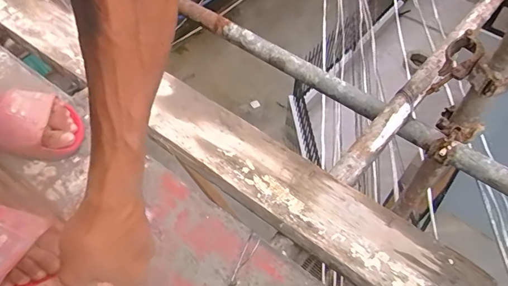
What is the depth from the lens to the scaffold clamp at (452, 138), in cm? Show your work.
Edges: (455, 107), (428, 155)
Actual size across the view: about 11.3 cm
Apparent size = sqrt((455 - 428)^2 + (155 - 107)^2) = 55 px
Focal length: about 390 px
Distance from the camera = focal length * actual size / apparent size = 390 * 11.3 / 55 = 80.1 cm
